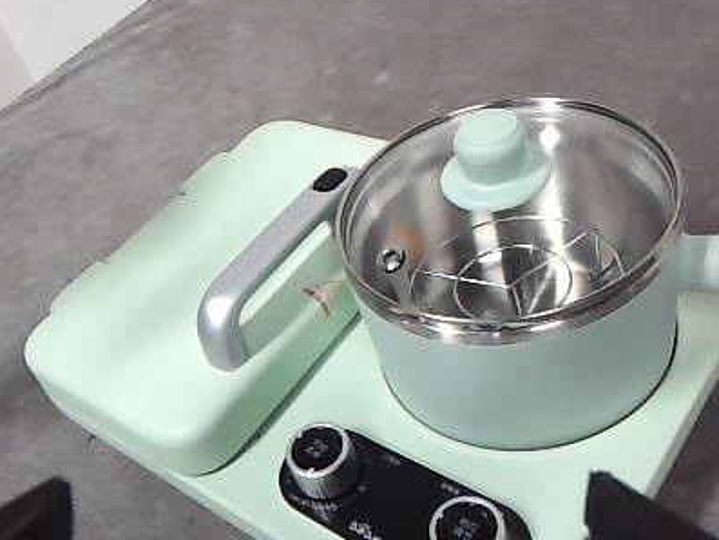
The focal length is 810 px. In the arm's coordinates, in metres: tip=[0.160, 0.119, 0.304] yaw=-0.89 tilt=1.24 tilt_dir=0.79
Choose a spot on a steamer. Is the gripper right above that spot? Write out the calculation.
Steamer: pixel (515, 381)
Spot straight below the gripper: below the image
Error right in the image ~ 0.032 m
Error up in the image ~ 0.170 m
Image right, in the arm's axes = (cos(yaw), sin(yaw)) = (cos(-0.89), sin(-0.89)) = (0.629, -0.777)
Image up, in the arm's axes = (-sin(yaw), cos(yaw)) = (0.777, 0.629)
Move = error right * image right + error up * image up = 0.032 * (0.629, -0.777) + 0.170 * (0.777, 0.629) = (0.152, 0.082) m
Goal = tip + move = (0.160, 0.119) + (0.152, 0.082) = (0.312, 0.201) m
Length of the move = sqrt(0.152**2 + 0.082**2) = 0.173 m
Lined up (within 0.02 m)? 0.173 >= 0.02, so no
